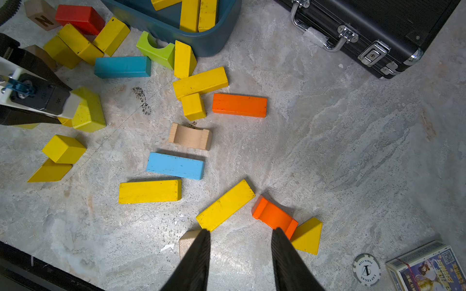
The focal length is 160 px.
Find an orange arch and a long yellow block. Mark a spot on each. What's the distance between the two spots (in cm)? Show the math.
Orange arch: at (274, 217), depth ≈ 24.4 cm
Long yellow block: at (226, 205), depth ≈ 24.9 cm
Offset across the image ≈ 7.4 cm
Depth offset = 24.9 - 24.4 = 0.5 cm
Straight-line distance = sqrt(offset across the image^2 + depth offset^2) = sqrt(7.4^2 + 0.5^2) = 7.4 cm
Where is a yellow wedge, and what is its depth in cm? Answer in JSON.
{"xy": [307, 235], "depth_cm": 22.9}
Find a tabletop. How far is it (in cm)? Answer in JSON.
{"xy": [353, 150], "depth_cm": 27.7}
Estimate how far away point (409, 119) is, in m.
0.287
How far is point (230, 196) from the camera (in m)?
0.252
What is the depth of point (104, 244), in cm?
25.2
